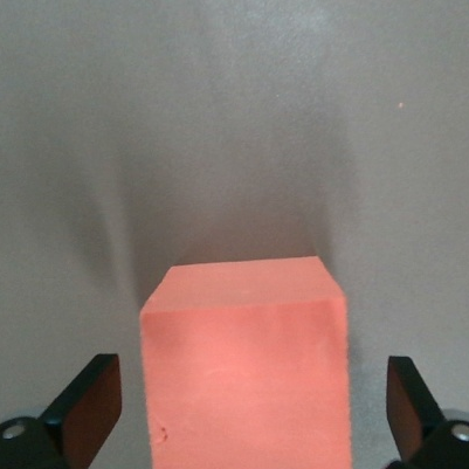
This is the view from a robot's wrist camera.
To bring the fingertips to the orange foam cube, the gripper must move 0 inches left, 1 inch up and 1 inch back.
